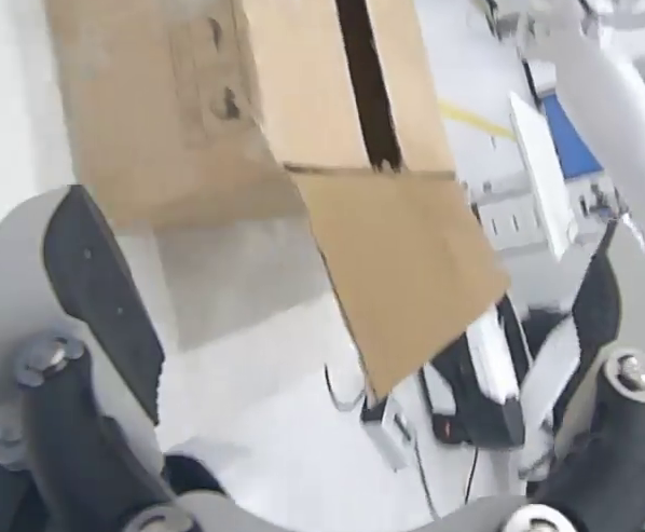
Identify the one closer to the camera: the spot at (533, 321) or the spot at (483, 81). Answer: The spot at (533, 321)
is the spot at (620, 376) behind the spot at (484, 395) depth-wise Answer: Nope
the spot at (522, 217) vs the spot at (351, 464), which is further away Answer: The spot at (522, 217)
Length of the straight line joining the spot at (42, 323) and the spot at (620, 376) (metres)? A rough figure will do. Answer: 0.1 m
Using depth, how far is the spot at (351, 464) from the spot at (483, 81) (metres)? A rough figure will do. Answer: 3.7 m
